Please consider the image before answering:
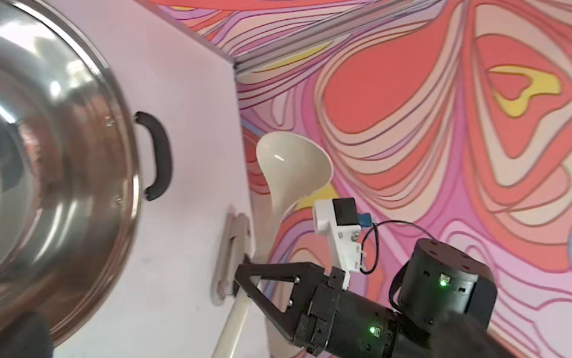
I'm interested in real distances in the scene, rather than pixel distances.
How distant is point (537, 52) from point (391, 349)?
1.939ft

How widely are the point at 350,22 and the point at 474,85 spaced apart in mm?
268

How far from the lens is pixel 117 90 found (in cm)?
37.4

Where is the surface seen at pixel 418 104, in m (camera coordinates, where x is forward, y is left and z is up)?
(0.801, -0.254, 0.141)

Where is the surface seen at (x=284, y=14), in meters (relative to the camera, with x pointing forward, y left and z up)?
(0.810, 0.004, 0.324)

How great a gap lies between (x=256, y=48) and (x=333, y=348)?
2.211ft

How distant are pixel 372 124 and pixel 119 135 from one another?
22.19 inches

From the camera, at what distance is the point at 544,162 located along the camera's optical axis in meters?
0.72

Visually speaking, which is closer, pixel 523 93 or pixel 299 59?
pixel 523 93

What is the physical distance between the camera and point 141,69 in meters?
0.59

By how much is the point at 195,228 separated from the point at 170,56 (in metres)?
0.28

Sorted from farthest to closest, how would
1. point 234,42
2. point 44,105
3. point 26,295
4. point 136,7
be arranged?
point 234,42, point 136,7, point 44,105, point 26,295

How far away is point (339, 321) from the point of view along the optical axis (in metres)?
0.41

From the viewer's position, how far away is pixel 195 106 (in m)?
0.72

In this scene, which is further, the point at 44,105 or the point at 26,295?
the point at 44,105

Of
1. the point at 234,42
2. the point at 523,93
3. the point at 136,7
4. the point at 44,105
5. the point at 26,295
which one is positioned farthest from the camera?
the point at 234,42

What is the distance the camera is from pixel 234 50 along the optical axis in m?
0.90

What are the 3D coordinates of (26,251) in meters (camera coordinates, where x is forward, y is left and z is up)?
(0.382, 0.253, -0.065)

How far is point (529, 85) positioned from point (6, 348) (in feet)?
2.72

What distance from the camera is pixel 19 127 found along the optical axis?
0.38 metres

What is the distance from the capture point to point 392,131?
32.14 inches

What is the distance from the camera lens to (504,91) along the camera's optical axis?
74.7cm

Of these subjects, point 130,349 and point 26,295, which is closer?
point 26,295
